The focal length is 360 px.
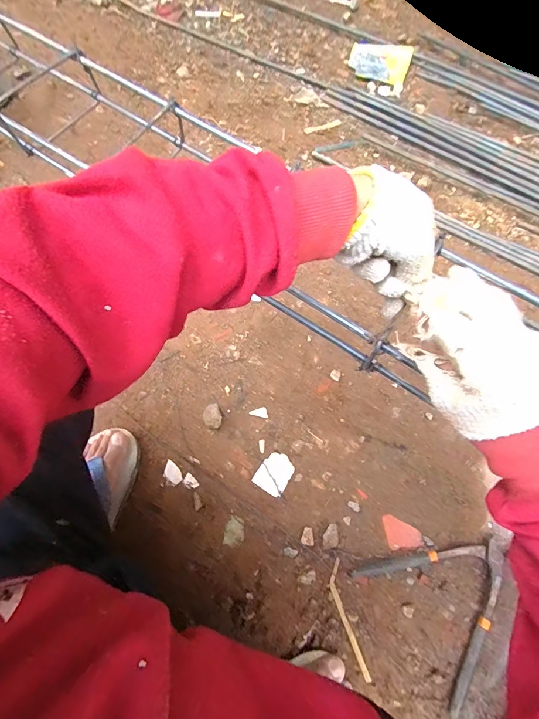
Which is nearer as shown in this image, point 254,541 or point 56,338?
point 56,338

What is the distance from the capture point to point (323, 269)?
2.182 feet

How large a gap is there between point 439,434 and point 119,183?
21.65 inches

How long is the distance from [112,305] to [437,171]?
77.4 cm

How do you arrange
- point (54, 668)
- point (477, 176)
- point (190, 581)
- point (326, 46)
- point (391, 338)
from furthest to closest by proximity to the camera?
point (326, 46) → point (477, 176) → point (190, 581) → point (391, 338) → point (54, 668)

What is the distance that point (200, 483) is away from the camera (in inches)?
21.79

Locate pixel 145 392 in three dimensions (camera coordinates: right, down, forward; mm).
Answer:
(-209, 54, 602)

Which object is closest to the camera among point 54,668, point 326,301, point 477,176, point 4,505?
point 54,668

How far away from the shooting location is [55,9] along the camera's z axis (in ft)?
2.926

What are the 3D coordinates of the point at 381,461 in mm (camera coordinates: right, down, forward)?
(173, 157, 553)

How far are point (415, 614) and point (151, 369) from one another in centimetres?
53.2

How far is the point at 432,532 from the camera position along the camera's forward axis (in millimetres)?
522

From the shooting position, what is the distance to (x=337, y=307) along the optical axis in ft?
2.129

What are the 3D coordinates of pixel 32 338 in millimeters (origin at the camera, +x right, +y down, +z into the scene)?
(-96, -9, 145)

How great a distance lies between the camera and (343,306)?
650 millimetres

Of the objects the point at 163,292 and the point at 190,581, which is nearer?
the point at 163,292

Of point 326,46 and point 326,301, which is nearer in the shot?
point 326,301

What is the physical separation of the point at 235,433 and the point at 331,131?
659mm

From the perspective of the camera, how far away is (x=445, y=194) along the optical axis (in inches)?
28.54

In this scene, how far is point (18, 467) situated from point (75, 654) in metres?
0.089

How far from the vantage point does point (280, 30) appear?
880mm

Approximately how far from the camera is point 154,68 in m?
0.837

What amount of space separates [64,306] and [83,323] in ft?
0.043
